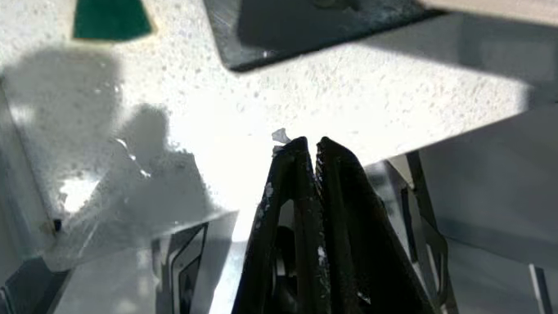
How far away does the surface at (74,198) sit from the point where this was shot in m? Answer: 0.394
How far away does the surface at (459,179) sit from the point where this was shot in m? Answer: 1.088
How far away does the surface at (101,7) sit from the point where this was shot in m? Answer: 0.389
